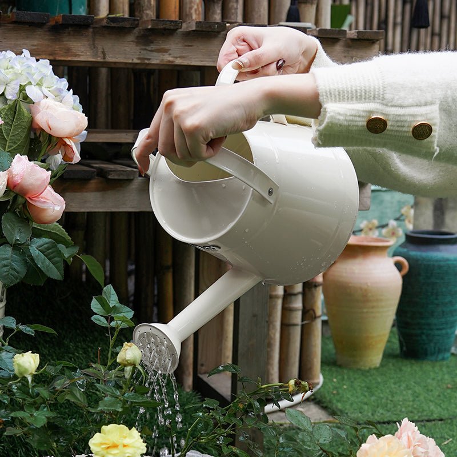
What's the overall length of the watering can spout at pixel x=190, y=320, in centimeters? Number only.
15.1

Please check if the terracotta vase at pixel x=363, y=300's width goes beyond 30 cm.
nope

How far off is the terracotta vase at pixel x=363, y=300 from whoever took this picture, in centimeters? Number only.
266.0

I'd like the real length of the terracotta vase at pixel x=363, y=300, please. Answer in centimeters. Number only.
33.2

